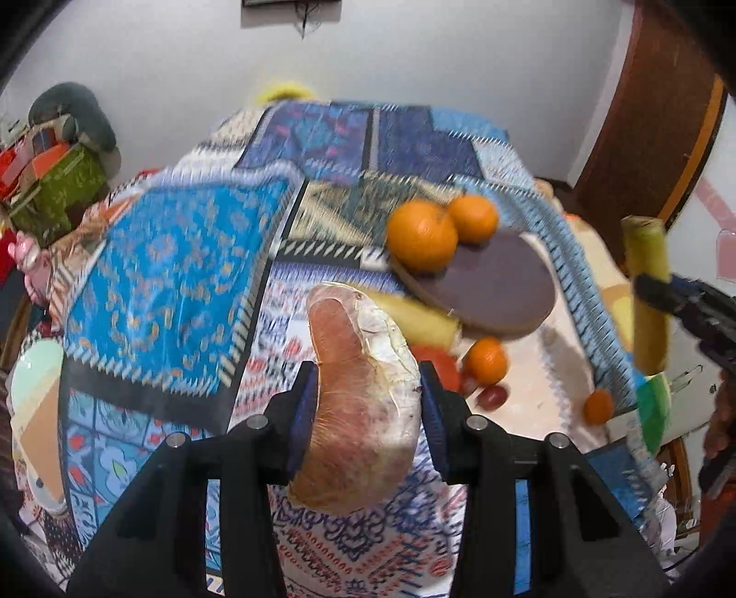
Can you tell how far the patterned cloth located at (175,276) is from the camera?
Estimated at 214 mm.

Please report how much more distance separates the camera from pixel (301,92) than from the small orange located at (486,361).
Pixel (301,92) is 797 mm farther back.

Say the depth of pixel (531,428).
Maybe 184 mm.

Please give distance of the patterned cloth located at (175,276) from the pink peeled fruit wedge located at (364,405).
Approximately 215 mm.

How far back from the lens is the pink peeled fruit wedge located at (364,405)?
103 mm.

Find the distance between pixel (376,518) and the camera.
I'd estimate 137 mm.

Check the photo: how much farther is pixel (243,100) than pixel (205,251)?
Estimated 701 mm.

